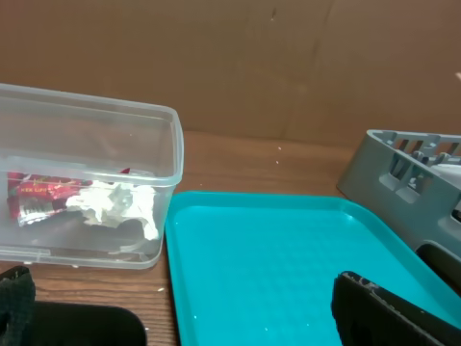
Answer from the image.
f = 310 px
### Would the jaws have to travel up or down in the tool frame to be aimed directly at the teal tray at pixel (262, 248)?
Down.

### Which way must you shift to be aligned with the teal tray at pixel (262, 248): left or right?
Right.

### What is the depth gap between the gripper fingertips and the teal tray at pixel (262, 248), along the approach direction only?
0.217 m.

